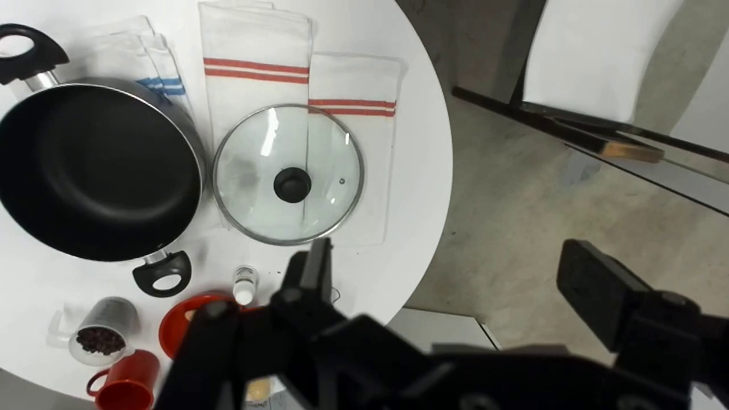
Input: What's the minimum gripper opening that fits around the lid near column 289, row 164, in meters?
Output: 0.24
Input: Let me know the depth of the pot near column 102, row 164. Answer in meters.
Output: 0.62
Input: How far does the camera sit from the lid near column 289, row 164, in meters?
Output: 0.68
